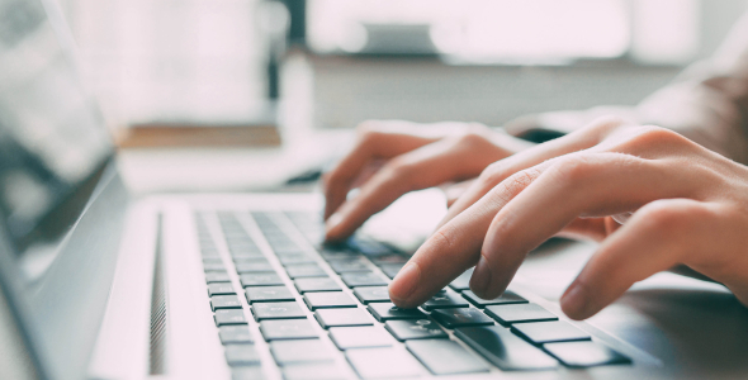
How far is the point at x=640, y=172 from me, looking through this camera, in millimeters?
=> Its depth is about 301 mm.
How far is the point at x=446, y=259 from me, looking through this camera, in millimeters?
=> Its depth is about 316 mm.
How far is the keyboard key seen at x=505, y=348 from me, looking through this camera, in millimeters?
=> Its depth is about 266 mm.
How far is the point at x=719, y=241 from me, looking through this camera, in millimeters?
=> Its depth is about 286 mm.
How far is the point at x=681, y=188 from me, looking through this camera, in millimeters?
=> Its depth is about 301 mm.
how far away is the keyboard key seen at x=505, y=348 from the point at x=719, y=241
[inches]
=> Roughly 3.5 in in a straight line.
